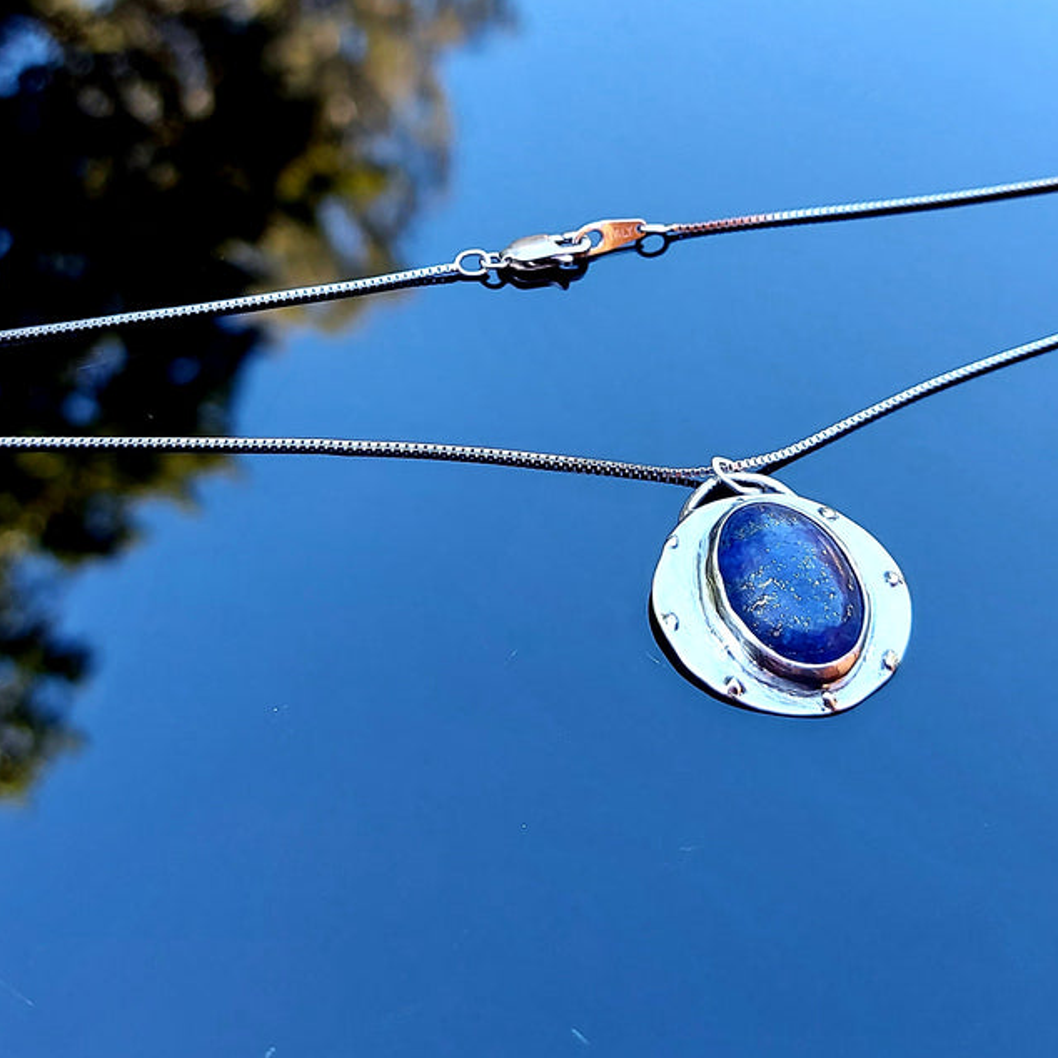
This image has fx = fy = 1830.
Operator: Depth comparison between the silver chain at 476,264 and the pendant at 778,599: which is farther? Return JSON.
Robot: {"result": "silver chain"}
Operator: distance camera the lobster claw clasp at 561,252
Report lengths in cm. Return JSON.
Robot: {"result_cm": 19}
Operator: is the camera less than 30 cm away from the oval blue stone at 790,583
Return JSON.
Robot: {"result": true}
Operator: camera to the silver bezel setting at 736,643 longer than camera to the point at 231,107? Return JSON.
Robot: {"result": false}
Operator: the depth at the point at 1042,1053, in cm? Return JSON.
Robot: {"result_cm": 14}
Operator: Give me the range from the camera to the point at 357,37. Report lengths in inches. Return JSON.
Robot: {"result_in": 8}
